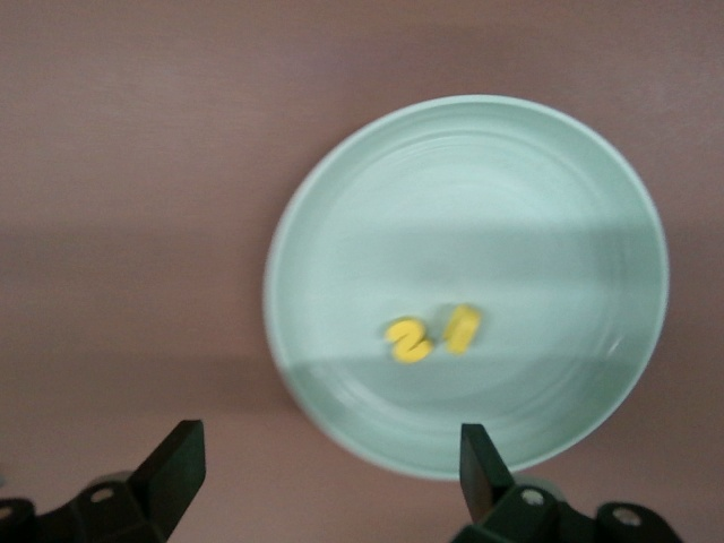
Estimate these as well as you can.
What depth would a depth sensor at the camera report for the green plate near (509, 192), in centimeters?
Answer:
Its depth is about 22.5 cm.
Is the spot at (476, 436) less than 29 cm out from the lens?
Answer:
yes
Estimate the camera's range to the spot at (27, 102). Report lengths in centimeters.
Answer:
It's about 22.5 cm away.
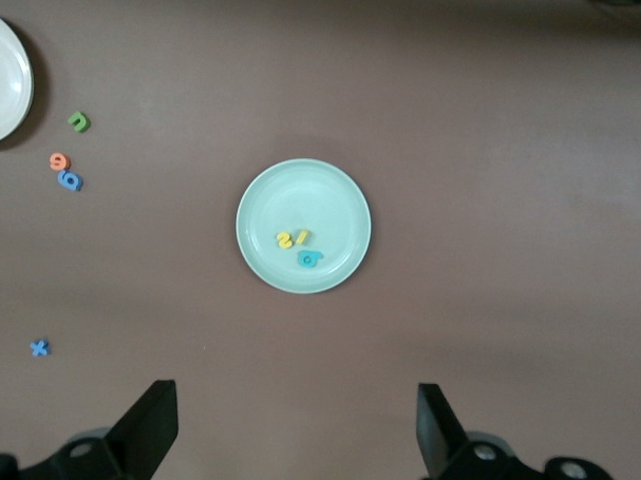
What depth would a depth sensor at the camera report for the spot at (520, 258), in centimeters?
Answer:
Its depth is about 61.6 cm.
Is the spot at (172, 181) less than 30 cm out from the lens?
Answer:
no
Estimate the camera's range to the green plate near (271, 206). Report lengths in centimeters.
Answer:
It's about 62.2 cm away.
